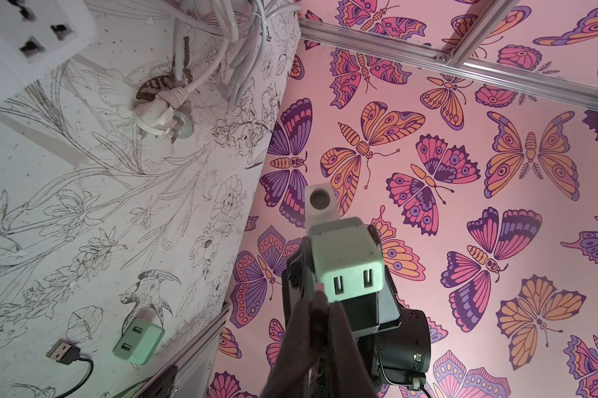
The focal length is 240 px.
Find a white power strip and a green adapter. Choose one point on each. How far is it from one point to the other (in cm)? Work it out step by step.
White power strip: at (40, 26), depth ≈ 13.5 cm
Green adapter: at (136, 346), depth ≈ 29.5 cm
Offset in the image plane ≈ 27.9 cm
Depth offset = 29.5 - 13.5 = 16.0 cm
Distance = sqrt(offset in the image plane^2 + depth offset^2) = sqrt(27.9^2 + 16.0^2) = 32.2 cm
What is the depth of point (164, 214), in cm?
31.9
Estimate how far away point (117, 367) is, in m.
0.307
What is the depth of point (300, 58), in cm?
68.7
